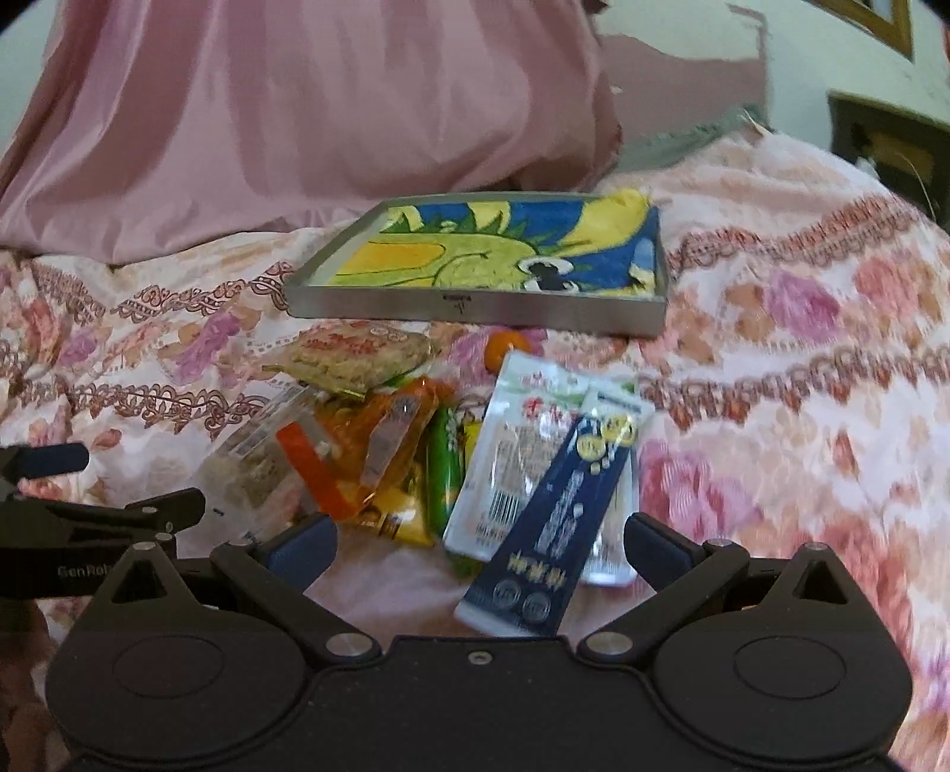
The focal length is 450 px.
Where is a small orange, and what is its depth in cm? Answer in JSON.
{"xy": [503, 341], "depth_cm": 31.9}
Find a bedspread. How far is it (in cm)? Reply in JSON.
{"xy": [796, 373], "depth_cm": 28.2}
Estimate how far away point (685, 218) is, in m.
0.415
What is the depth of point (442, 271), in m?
0.442
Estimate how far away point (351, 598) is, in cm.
19.9
